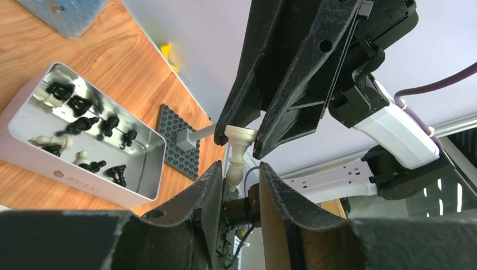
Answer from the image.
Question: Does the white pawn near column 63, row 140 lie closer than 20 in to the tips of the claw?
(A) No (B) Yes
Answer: (B) Yes

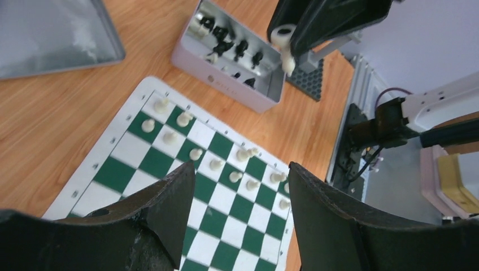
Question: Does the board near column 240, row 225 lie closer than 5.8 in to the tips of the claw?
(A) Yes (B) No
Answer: (B) No

